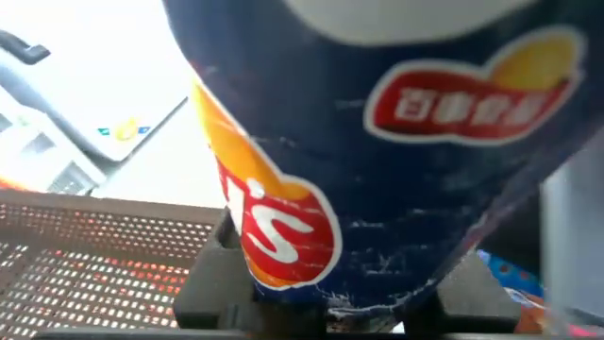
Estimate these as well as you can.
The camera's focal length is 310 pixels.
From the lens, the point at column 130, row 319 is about 32.6 centimeters away.
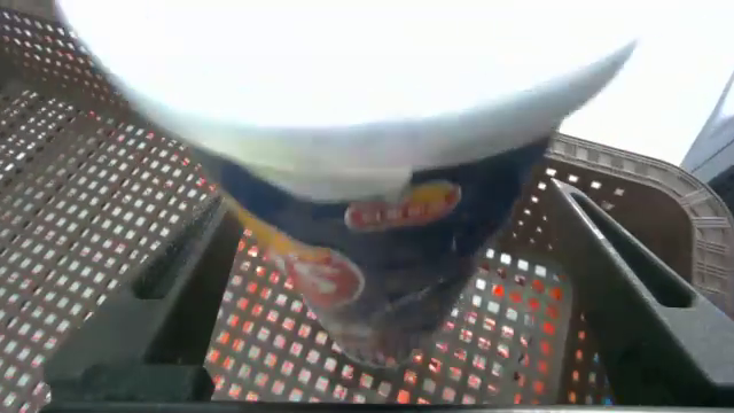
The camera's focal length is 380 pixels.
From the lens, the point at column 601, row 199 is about 19.0 centimeters away.
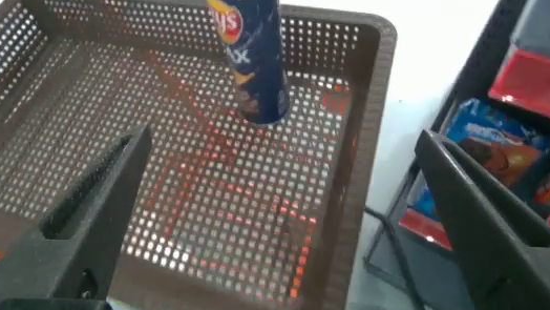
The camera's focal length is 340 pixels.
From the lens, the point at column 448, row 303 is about 89.3 centimeters away.
